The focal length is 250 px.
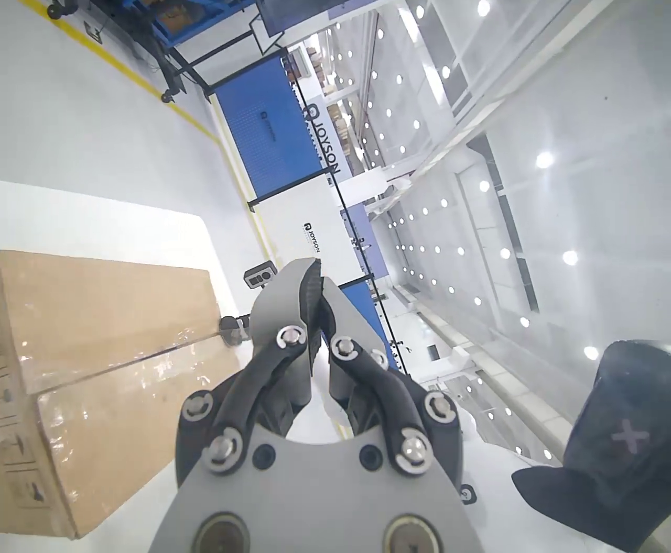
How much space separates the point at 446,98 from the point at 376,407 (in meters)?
5.497

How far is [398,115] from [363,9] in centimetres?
299.8

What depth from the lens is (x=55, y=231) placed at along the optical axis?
362mm

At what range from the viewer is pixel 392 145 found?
5.729 metres

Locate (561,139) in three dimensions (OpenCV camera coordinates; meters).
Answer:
(3.141, -1.858, 3.013)

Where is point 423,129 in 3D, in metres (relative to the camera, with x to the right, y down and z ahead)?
(2.011, -2.972, 4.791)

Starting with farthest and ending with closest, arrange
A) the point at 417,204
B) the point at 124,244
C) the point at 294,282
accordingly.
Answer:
the point at 417,204 > the point at 124,244 > the point at 294,282

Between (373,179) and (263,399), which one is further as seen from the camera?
(373,179)

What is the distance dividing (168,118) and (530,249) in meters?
5.090

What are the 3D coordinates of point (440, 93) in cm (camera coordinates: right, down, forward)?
(202.2, -316.7, 405.3)

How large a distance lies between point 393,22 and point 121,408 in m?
6.169

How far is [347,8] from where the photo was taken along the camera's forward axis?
244.0 centimetres

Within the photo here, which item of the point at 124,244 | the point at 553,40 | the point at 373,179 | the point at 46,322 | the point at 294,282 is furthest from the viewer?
the point at 373,179

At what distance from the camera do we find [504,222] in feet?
13.762

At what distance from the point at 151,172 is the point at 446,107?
4664 mm

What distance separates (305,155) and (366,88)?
399.7cm

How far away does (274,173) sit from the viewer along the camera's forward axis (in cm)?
306.8

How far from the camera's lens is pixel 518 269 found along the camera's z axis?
4.255 metres

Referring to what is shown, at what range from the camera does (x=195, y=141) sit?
2332 mm

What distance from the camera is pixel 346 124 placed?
5792 mm

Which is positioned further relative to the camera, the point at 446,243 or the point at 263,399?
the point at 446,243

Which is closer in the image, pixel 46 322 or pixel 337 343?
pixel 337 343

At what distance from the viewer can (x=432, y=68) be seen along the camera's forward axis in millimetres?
3981
